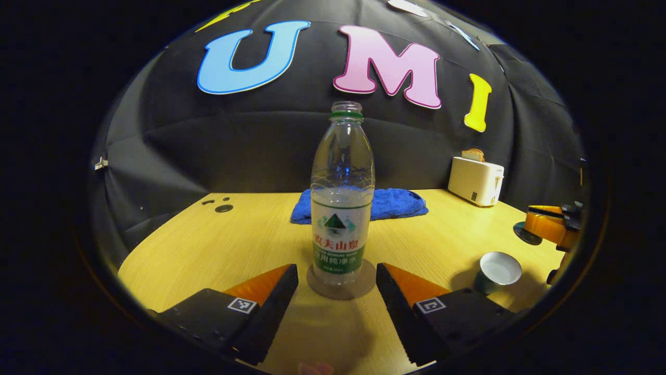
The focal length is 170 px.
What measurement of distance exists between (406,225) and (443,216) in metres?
0.139

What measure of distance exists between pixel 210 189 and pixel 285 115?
38.2 cm

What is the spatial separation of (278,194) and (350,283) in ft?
1.314

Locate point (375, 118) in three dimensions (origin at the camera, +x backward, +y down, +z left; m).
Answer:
(-0.424, -0.233, -0.119)

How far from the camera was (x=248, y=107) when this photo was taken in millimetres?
354

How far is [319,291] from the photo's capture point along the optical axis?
17.2 cm

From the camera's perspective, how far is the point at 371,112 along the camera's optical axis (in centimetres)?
41.3

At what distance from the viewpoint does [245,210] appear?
398 millimetres

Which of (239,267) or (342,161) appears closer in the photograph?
(342,161)

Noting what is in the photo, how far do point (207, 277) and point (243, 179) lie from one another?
0.370 metres

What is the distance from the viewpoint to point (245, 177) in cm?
46.3

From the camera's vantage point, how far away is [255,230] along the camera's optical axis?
12.26 inches

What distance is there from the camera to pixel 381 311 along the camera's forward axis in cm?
13.9

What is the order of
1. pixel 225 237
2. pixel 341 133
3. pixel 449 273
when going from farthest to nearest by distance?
1. pixel 225 237
2. pixel 449 273
3. pixel 341 133

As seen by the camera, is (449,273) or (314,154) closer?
(449,273)

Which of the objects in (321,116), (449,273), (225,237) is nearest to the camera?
(449,273)

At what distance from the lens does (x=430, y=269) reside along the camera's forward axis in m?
0.202

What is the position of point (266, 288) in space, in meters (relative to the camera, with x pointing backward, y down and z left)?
(-0.097, 0.083, 0.050)

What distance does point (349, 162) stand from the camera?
13.2 centimetres

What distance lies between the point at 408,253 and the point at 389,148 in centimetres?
35.9

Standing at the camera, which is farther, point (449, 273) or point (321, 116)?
point (321, 116)

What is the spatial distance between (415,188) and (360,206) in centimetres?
50.5

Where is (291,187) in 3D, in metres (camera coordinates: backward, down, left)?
(-0.507, -0.010, 0.133)
